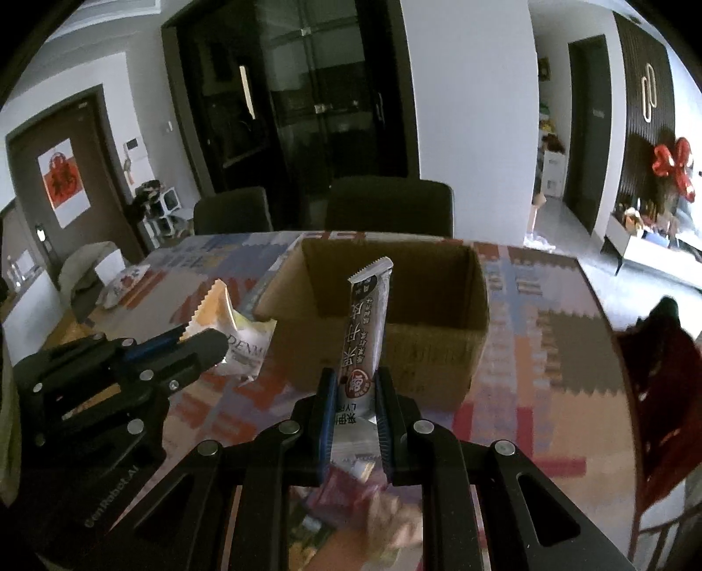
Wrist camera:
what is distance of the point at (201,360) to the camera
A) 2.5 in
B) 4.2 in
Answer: B)
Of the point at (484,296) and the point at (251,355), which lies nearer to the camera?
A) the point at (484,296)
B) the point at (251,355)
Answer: B)
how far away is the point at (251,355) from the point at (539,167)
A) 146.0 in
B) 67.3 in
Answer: A)
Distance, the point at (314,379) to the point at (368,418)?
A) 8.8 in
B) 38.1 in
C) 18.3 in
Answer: A)
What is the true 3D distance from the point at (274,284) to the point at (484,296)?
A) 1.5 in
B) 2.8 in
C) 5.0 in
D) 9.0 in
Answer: D)
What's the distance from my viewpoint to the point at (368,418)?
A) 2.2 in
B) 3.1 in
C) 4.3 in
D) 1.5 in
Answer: C)
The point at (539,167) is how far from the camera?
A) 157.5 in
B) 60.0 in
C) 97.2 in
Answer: C)
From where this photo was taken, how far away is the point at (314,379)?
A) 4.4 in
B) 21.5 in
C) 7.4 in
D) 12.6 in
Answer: D)
